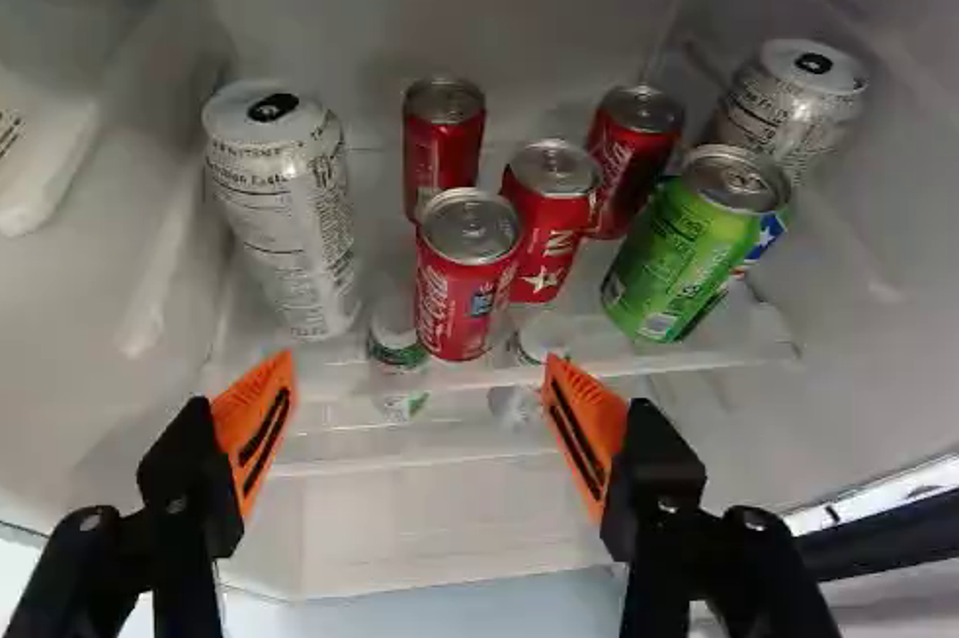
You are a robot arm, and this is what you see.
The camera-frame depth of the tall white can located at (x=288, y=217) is 22 centimeters.
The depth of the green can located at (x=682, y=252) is 25 centimeters.
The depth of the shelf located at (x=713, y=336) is 32 centimeters.
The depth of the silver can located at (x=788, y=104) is 23 centimeters.
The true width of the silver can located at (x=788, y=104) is 6 centimeters.
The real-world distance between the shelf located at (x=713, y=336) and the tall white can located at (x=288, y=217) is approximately 29 centimeters.
